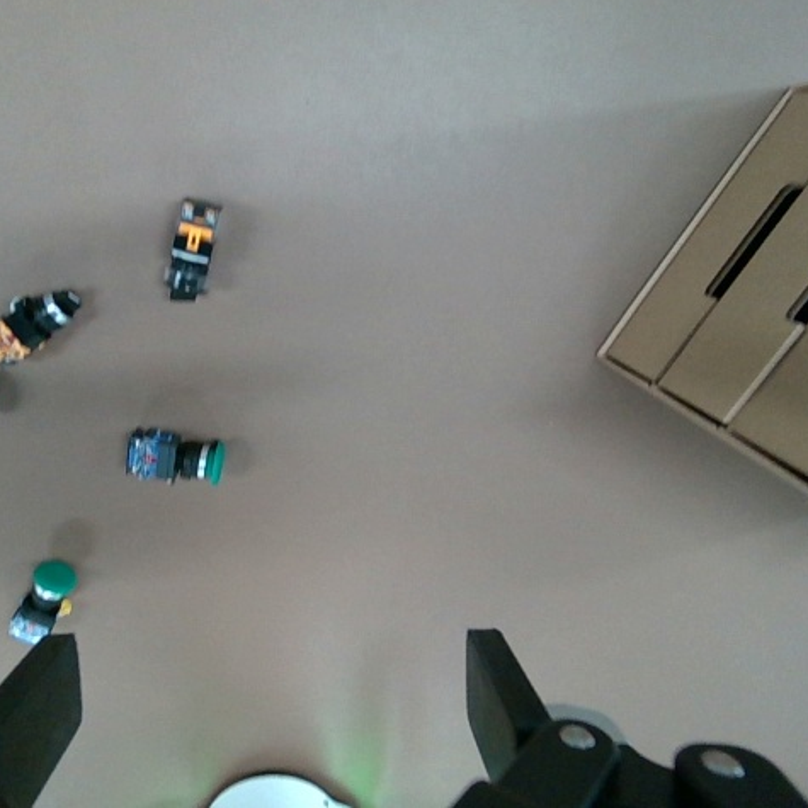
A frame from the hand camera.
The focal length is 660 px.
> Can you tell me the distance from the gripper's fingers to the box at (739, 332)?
40.3 centimetres
